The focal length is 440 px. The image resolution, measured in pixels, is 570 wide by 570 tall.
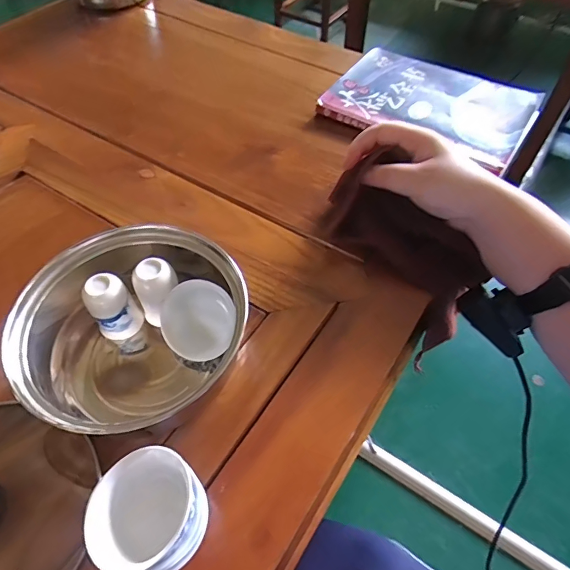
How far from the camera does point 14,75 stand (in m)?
0.634

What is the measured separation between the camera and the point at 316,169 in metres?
0.500

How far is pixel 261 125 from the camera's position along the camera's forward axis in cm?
54.2

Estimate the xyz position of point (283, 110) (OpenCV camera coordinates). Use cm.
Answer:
(-0.2, -22.2, 56.2)

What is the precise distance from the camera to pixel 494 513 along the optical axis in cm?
103.8

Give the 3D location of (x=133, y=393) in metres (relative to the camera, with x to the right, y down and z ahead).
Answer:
(-0.119, 0.085, 0.344)

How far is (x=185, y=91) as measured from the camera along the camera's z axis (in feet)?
1.888

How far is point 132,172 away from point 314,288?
0.260 meters

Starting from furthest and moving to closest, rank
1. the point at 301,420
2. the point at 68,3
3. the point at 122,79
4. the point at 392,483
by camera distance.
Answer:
the point at 392,483, the point at 68,3, the point at 122,79, the point at 301,420

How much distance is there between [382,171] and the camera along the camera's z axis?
0.398 meters

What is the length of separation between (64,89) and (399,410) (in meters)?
0.997

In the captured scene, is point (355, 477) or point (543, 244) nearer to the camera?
point (543, 244)

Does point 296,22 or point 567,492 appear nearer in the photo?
point 567,492

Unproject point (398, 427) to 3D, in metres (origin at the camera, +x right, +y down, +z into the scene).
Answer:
(0.294, 0.368, 1.138)

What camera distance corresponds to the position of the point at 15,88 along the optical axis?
61.3 cm

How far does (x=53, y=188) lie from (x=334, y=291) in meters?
0.323

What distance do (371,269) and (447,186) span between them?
10.0 centimetres

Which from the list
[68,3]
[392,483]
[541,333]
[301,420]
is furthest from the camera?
[392,483]

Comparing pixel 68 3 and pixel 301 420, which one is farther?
pixel 68 3

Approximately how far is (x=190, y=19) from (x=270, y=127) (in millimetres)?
321

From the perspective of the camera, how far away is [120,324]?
1.171 feet

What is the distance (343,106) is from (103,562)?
0.522 m

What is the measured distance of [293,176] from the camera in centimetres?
49.3
